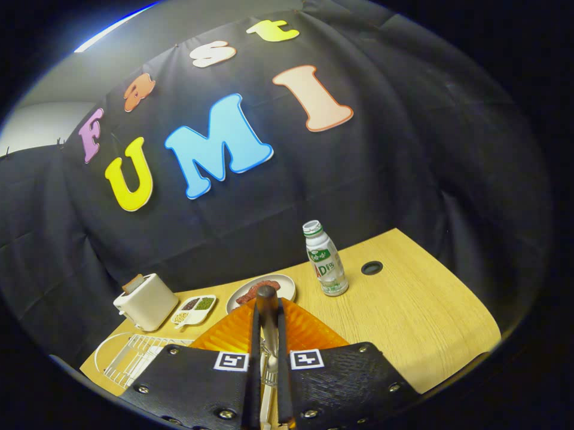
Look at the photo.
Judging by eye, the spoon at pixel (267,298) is 10.3 centimeters from the camera.
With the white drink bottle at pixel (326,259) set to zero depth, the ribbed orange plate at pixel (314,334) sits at -26.5 centimeters.
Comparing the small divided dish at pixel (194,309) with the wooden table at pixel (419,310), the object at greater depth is the small divided dish.
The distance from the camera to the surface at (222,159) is 60.0 centimeters.
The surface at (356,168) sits 57.0 centimeters from the camera.
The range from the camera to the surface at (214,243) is 66.5 centimeters.
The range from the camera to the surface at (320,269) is 35.9 centimeters.
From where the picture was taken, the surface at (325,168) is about 57.7 centimeters away.
